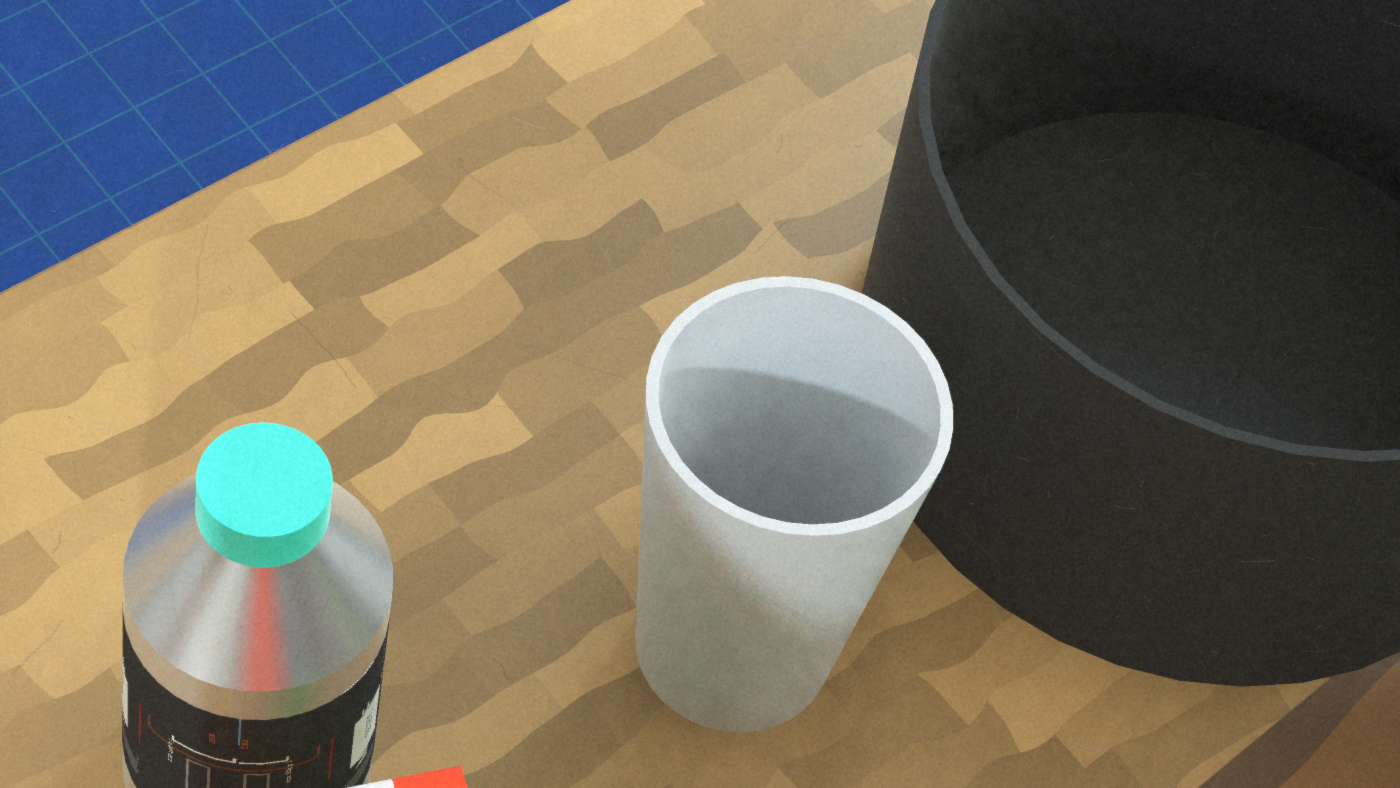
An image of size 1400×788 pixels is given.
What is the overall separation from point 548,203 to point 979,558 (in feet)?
0.540

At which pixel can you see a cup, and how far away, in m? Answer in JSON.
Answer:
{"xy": [784, 447], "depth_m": 0.918}

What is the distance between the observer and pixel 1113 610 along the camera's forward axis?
939mm

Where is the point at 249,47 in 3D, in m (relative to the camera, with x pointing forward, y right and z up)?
(2.163, -0.270, 0.207)

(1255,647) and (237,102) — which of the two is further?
(237,102)

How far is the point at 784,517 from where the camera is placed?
93.8 centimetres

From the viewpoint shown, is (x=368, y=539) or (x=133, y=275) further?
(x=133, y=275)

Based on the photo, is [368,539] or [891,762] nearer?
[368,539]

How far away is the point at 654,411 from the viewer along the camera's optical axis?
846mm

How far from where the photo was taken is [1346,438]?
3.298ft

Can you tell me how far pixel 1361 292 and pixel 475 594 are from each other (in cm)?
27.6

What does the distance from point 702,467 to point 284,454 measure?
0.148 m

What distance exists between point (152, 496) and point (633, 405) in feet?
0.436

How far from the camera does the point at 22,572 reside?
931 mm

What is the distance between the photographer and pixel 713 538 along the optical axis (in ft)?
2.777

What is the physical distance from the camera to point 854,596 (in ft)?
2.874

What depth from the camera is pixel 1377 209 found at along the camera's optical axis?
105.3 centimetres

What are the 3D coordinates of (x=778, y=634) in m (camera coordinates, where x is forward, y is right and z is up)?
(0.880, 0.019, -0.059)
